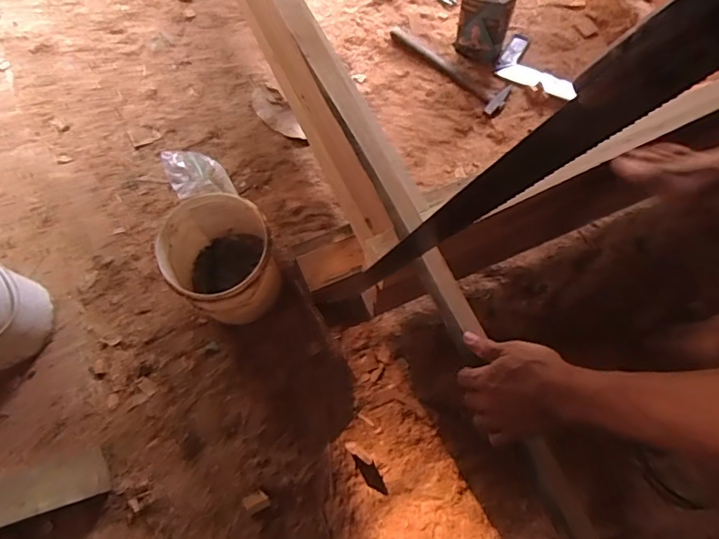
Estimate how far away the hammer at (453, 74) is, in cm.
116.2
